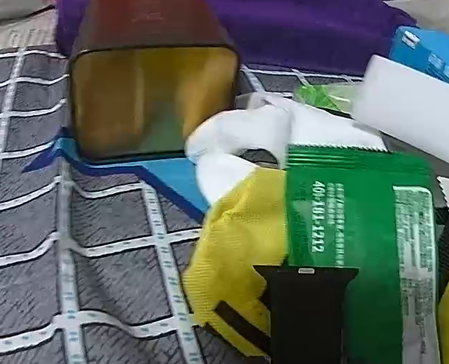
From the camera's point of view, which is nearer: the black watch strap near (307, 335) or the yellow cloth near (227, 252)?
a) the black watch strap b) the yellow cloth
a

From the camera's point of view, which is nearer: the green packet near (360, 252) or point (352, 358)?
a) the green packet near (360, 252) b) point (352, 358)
b

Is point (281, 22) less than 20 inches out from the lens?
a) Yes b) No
a

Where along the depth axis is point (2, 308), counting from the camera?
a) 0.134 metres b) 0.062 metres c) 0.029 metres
a

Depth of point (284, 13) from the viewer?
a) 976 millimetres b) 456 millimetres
b

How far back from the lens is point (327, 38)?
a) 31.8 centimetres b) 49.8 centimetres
a

